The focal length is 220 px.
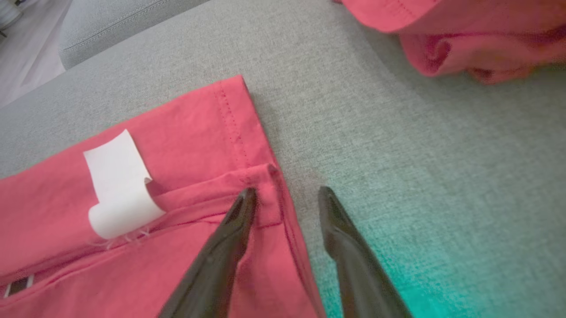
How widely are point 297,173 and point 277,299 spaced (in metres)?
0.054

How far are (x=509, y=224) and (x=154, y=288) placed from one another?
0.149 m

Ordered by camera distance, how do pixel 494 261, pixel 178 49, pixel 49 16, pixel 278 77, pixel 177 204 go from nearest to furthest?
pixel 494 261 < pixel 177 204 < pixel 278 77 < pixel 178 49 < pixel 49 16

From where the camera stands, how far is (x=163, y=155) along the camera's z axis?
0.114 m

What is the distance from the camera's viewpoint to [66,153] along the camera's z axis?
0.392 feet

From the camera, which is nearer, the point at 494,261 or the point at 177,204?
the point at 494,261

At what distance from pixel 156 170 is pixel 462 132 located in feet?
0.485

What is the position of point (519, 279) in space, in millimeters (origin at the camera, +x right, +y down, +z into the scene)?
(85, 37, 73)

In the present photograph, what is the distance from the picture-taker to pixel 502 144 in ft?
0.297

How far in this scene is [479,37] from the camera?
75mm

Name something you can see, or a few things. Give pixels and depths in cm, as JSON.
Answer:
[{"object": "garment", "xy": [189, 132], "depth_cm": 11.7}]

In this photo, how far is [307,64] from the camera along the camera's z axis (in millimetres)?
132

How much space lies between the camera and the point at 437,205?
87 millimetres

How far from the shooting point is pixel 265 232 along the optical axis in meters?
0.094

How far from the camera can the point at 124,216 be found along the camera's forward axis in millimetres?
97

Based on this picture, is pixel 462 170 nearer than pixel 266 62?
Yes

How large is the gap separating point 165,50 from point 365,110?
174 mm

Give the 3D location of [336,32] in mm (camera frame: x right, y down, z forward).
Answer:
(34, -94, 140)
